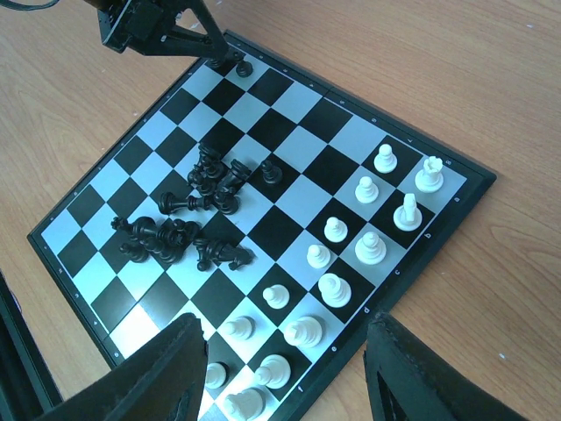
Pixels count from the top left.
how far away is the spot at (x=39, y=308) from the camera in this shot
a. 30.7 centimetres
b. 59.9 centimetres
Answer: a
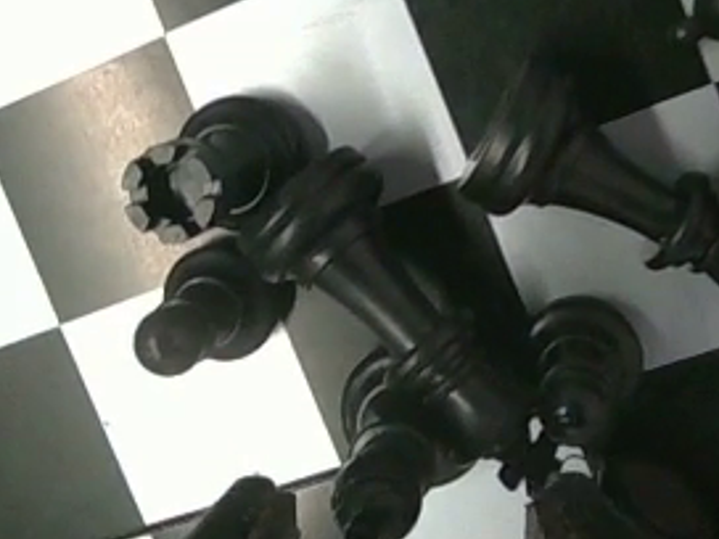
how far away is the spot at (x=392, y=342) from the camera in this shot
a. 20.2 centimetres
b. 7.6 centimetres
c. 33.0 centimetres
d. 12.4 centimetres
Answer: d
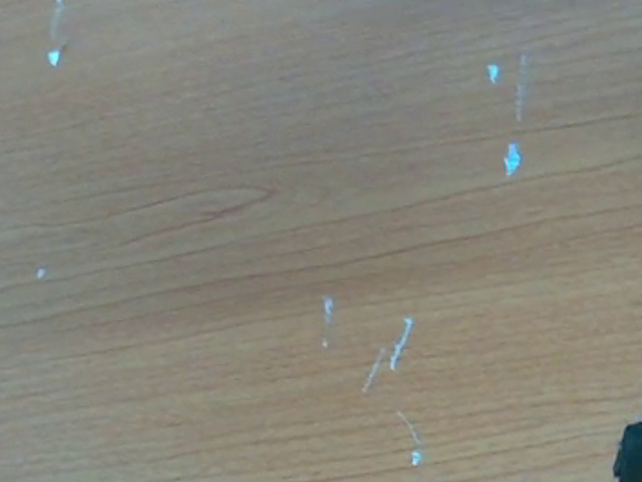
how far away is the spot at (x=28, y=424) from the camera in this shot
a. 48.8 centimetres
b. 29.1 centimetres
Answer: b
